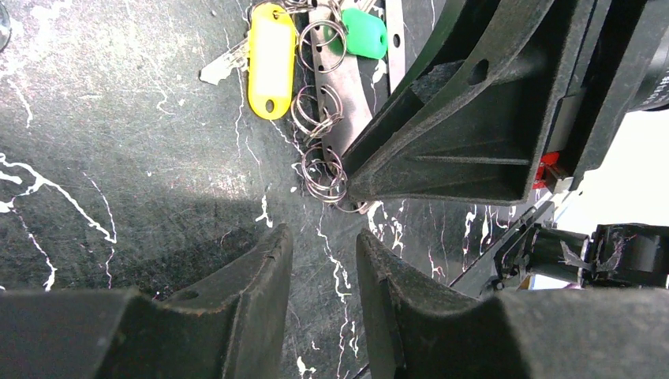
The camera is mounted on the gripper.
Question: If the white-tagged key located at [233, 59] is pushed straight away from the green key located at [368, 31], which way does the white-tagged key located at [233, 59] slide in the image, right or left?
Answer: left

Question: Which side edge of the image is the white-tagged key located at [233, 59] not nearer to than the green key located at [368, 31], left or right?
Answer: right

